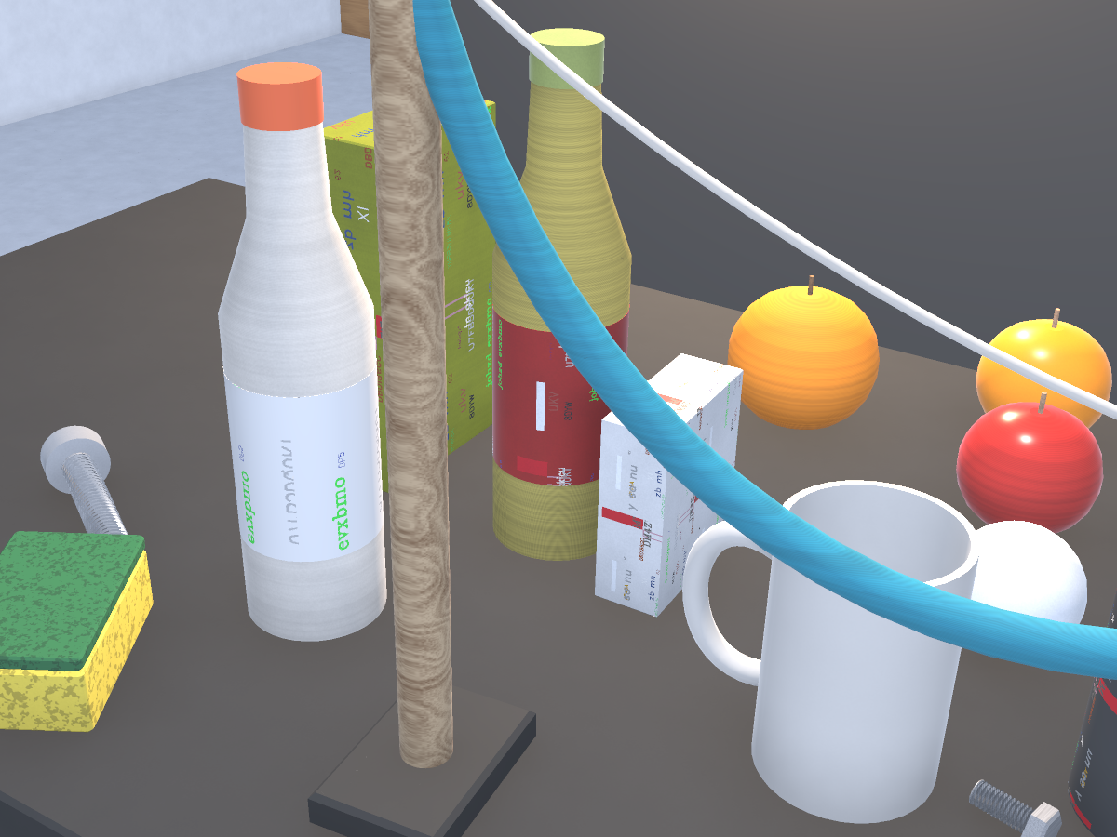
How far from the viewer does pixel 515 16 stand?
123.6 centimetres

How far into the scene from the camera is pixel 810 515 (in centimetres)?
51.7

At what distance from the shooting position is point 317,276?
0.529 meters

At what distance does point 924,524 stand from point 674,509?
4.65 inches

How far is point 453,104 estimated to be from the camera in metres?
0.389

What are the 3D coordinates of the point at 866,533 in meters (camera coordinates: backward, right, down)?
(-0.527, 0.114, 0.043)

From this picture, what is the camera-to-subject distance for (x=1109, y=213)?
3.402 feet

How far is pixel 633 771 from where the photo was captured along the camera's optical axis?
52.9 centimetres

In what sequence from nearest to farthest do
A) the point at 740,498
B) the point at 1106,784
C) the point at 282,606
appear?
the point at 740,498
the point at 1106,784
the point at 282,606

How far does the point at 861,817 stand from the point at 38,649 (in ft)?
1.007

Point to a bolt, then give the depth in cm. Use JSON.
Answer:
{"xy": [1016, 812], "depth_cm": 49.9}

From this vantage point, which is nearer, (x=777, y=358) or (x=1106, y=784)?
(x=1106, y=784)

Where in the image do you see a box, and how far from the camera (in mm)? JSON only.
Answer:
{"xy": [651, 498], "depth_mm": 588}

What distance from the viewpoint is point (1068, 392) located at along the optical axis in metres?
0.353

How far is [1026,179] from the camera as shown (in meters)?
1.059

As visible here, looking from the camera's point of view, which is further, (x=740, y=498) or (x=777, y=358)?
(x=777, y=358)

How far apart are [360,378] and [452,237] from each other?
15.0 centimetres

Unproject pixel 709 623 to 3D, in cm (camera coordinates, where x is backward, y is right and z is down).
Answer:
(-54.4, 5.8, 7.9)

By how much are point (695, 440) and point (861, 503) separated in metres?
0.137
